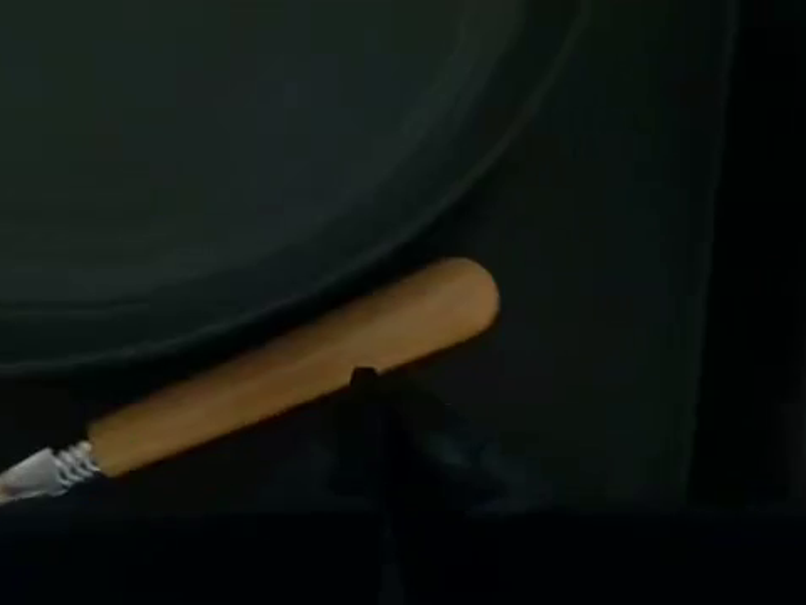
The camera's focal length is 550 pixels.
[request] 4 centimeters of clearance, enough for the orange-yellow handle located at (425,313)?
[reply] yes
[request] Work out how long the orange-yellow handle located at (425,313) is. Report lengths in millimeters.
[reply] approximately 97 millimeters
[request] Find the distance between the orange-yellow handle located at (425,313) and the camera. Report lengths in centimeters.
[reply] approximately 12.2 centimeters
